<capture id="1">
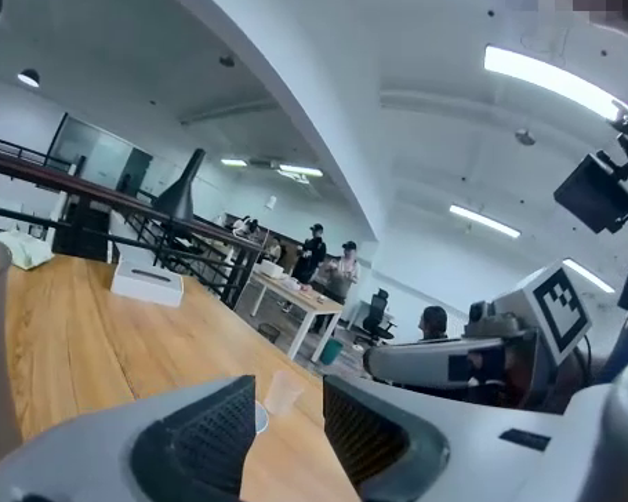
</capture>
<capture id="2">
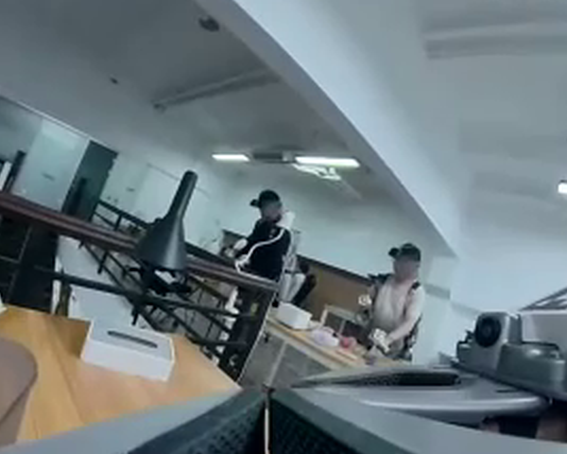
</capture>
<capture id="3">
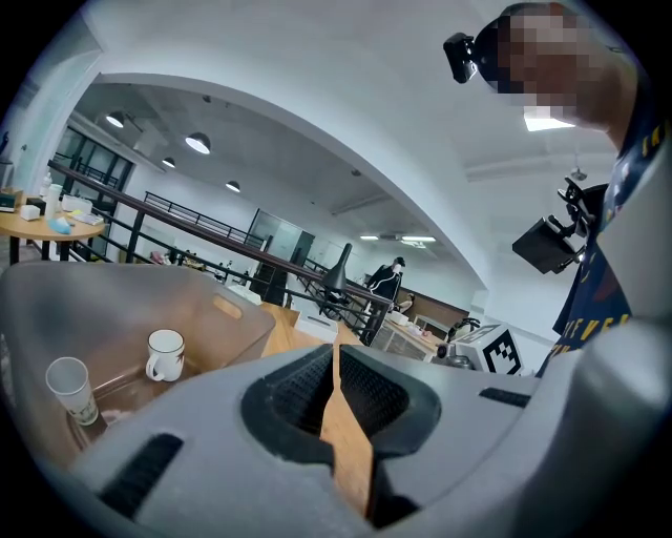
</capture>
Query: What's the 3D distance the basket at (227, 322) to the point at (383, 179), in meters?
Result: 1.723
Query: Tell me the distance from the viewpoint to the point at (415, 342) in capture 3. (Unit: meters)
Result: 1.488
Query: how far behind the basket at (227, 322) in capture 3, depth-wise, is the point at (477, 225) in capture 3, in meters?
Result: 2.139
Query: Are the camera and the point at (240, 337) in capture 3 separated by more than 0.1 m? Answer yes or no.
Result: Yes.
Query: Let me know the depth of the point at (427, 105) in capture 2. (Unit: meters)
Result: 2.910
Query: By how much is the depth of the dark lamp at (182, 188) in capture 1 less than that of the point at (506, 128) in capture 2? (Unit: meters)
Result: 2.489
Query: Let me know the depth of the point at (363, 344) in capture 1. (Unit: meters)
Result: 3.792
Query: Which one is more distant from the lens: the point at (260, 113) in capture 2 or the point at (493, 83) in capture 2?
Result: point at (260, 113) in capture 2
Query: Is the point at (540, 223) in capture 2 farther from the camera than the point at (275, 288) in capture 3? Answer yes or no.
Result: Yes.
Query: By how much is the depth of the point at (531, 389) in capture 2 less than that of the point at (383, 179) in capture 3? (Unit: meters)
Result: 1.350
